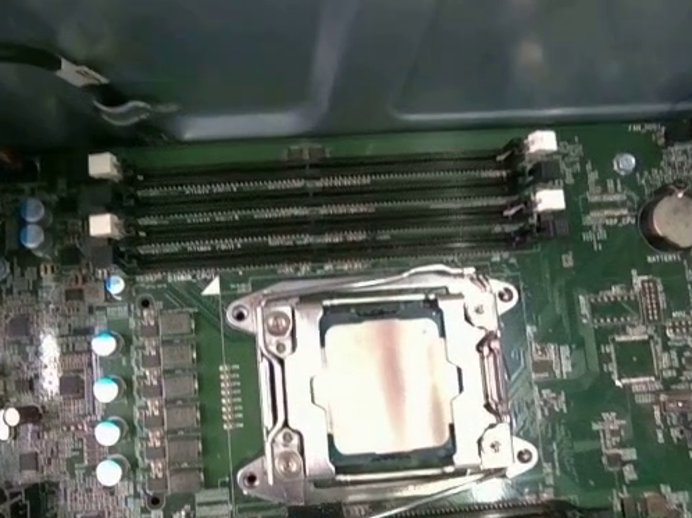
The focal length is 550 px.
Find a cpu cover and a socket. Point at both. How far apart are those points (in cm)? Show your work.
Cpu cover: at (284, 393), depth ≈ 18.3 cm
Socket: at (342, 285), depth ≈ 18.9 cm
Offset across the image ≈ 4.1 cm
Depth offset = 18.9 − 18.3 = 0.6 cm
Distance = √(offset across the image² + depth offset²) = √(4.1² + 0.6²) = 4.1 cm
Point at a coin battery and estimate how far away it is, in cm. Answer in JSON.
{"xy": [674, 218], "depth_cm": 19.6}
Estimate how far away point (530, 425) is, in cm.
19.1
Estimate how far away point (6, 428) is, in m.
0.178
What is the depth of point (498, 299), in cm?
19.5
